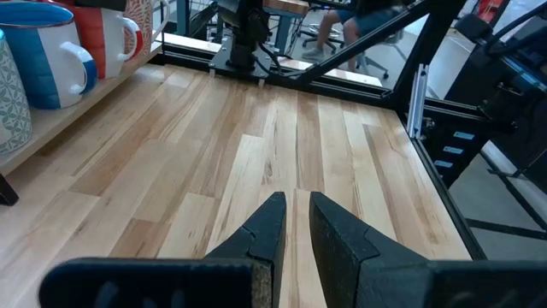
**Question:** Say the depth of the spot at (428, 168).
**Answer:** 18.6 inches

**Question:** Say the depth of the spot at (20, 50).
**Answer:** 11.2 inches

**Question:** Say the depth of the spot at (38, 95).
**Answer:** 12.7 inches

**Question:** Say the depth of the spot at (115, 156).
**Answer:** 14.3 inches

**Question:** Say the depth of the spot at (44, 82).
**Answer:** 12.3 inches

